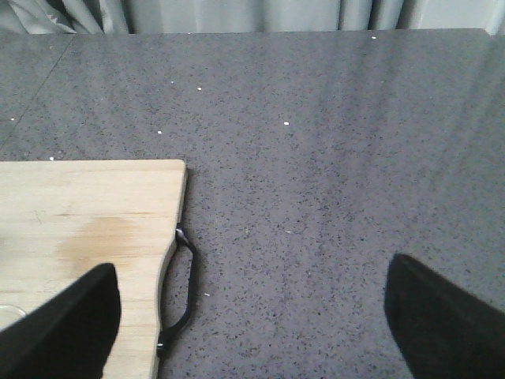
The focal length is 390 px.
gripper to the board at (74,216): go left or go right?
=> left
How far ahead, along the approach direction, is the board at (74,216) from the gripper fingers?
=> 21.9 centimeters along the approach axis.
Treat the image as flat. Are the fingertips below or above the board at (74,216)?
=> In the image, the fingertips are below the board at (74,216).
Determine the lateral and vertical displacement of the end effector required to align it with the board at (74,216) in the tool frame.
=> Move 16.0 centimeters to the left and 8.2 centimeters down.
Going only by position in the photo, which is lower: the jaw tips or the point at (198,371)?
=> In the photo, the point at (198,371) appears lower than the jaw tips.
